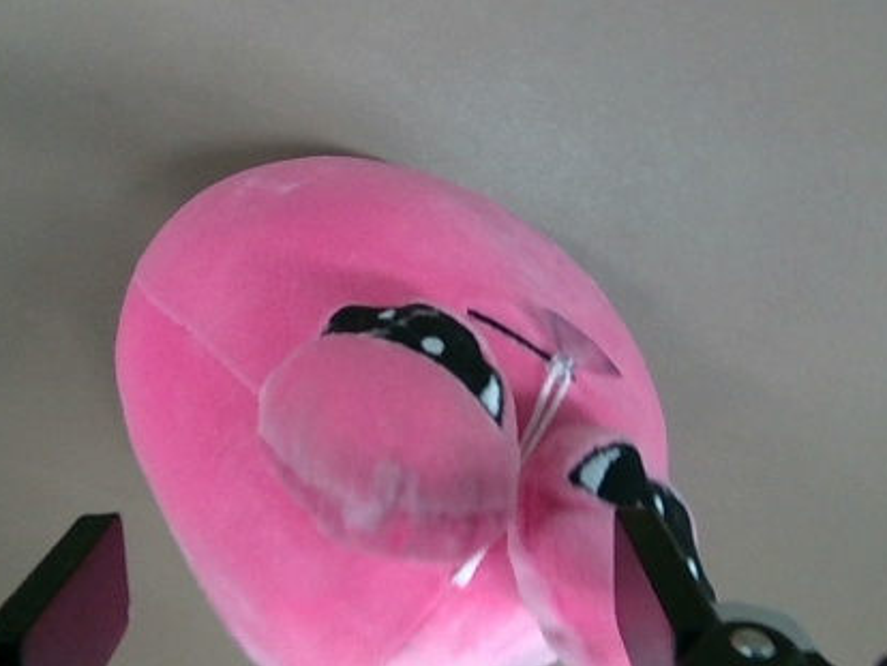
the toy lateral displacement from the gripper axis (inches; count right as positive)	0.2
Fingers up or down in cam image for the toy	up
lens-to-toy distance (inches)	6.5
